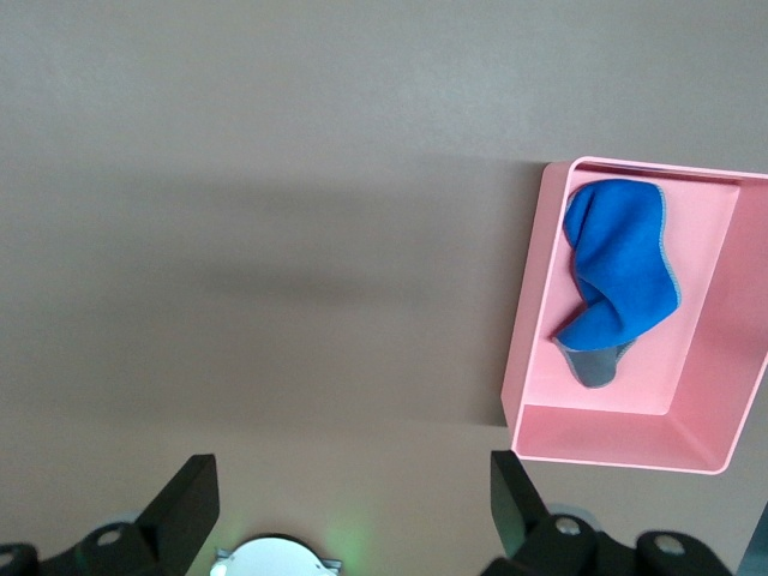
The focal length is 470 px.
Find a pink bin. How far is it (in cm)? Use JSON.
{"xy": [708, 396], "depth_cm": 53.8}
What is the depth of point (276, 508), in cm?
65.7
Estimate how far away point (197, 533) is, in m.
0.132
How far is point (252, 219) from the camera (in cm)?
53.0
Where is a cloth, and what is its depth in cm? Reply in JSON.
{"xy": [618, 264], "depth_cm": 48.9}
